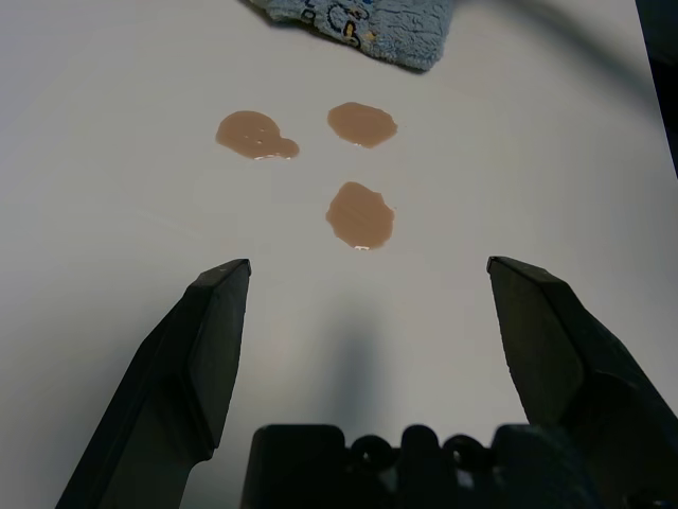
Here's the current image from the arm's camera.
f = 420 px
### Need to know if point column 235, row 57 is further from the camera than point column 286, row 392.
Yes.

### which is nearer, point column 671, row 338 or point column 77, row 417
point column 77, row 417

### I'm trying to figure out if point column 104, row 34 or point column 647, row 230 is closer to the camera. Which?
point column 104, row 34

